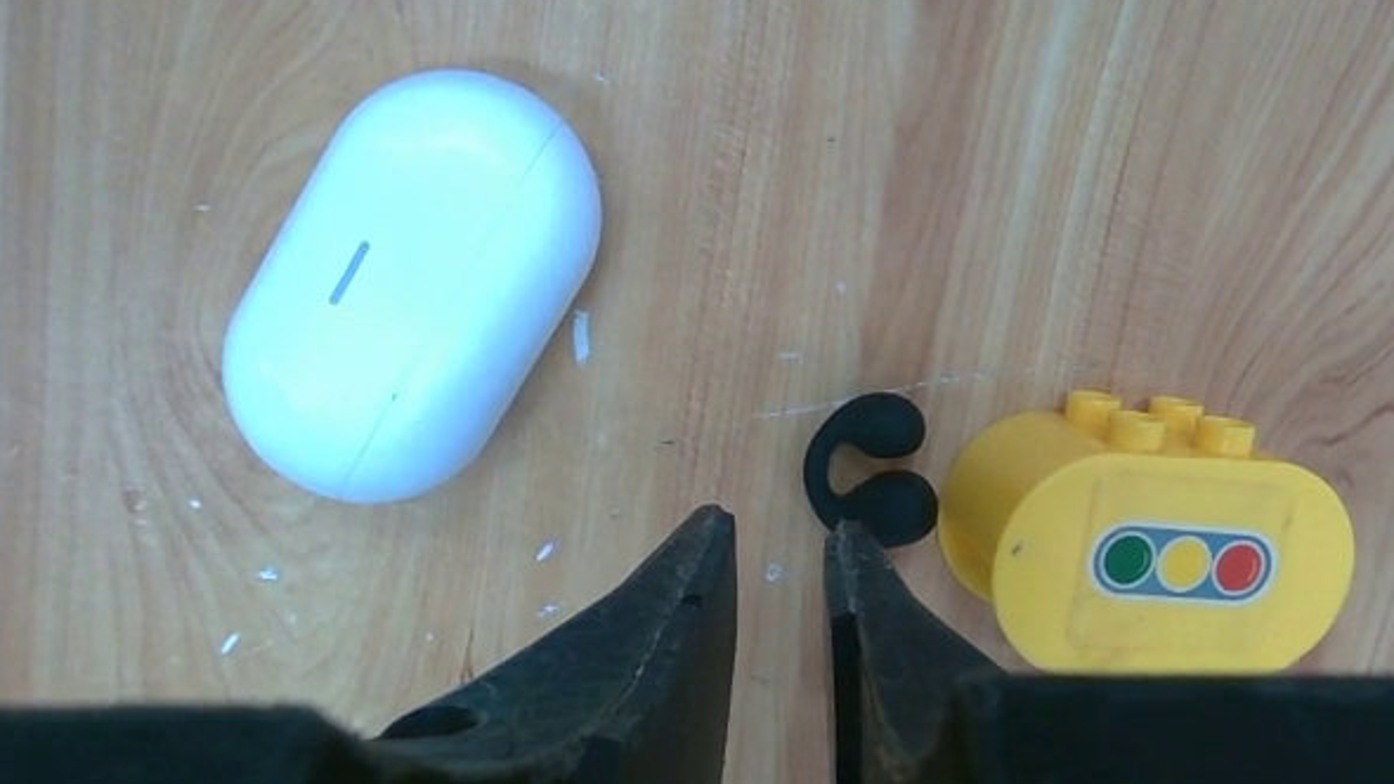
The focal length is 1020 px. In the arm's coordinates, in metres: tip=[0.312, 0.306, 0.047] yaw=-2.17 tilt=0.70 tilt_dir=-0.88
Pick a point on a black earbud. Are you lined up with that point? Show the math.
Black earbud: pixel (880, 421)
Where the gripper would land if lowered straight down: (745, 481)
Gap right in the image ≈ 0.022 m
Gap up in the image ≈ 0.010 m
Image right, in the arm's axes = (cos(yaw), sin(yaw)) = (cos(-2.17), sin(-2.17)) = (-0.564, -0.826)
Image up, in the arm's axes = (-sin(yaw), cos(yaw)) = (0.826, -0.564)
Move = gap right × image right + gap up × image up = 0.022 × (-0.564, -0.826) + 0.010 × (0.826, -0.564) = (-0.004, -0.024) m
Goal = tip + move = (0.312, 0.306) + (-0.004, -0.024) = (0.308, 0.282) m
Length of the move = √((-0.004)² + (-0.024)²) = 0.024 m
Lined up (within 0.02 m)? 0.024 ≥ 0.02, so no
